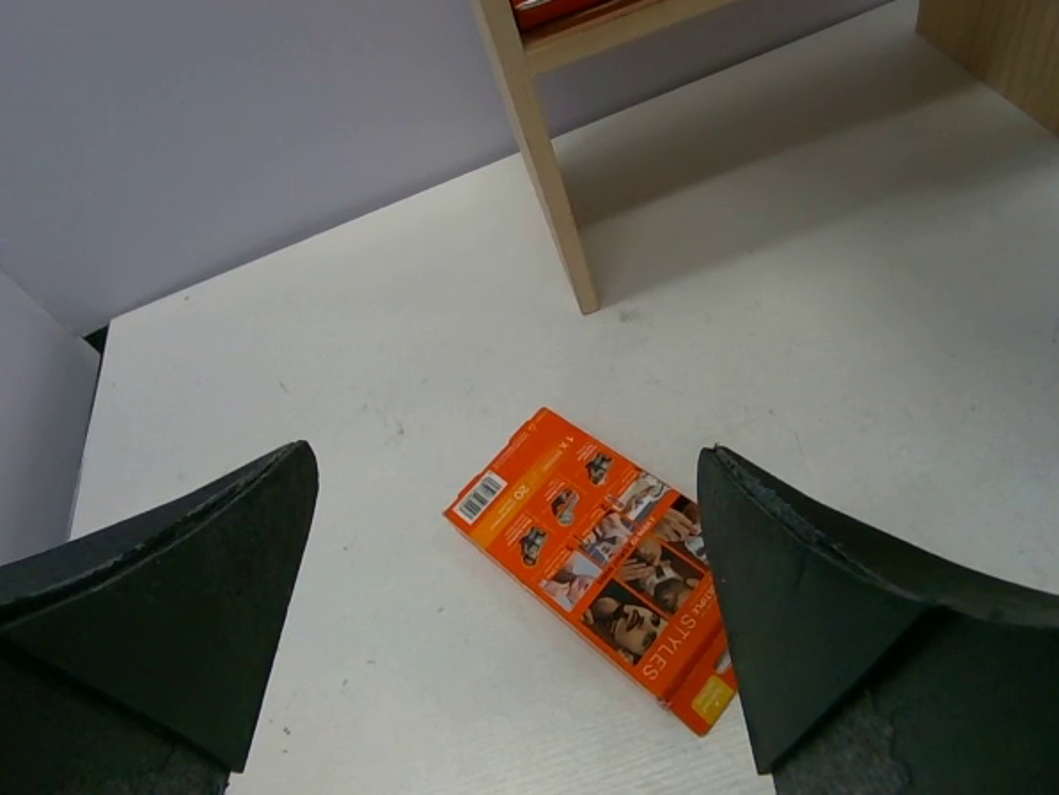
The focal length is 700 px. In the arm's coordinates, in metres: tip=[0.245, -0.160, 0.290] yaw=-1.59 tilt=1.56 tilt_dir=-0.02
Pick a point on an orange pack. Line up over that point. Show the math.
Orange pack: at (600, 538)
Where the gripper would land: (659, 735)
Error right in the image: about -0.022 m
Error up in the image: about 0.101 m
Image right, in the arm's axes = (cos(yaw), sin(yaw)) = (cos(-1.59), sin(-1.59)) = (-0.019, -1.000)
Image up, in the arm's axes = (-sin(yaw), cos(yaw)) = (1.000, -0.019)
Move = error right * image right + error up * image up = -0.022 * (-0.019, -1.000) + 0.101 * (1.000, -0.019) = (0.101, 0.020) m
Goal = tip + move = (0.245, -0.160) + (0.101, 0.020) = (0.346, -0.140) m
Distance to move = sqrt(0.101^2 + 0.020^2) = 0.103 m
Lined up already (within 0.02 m)? 0.103 >= 0.02, so no
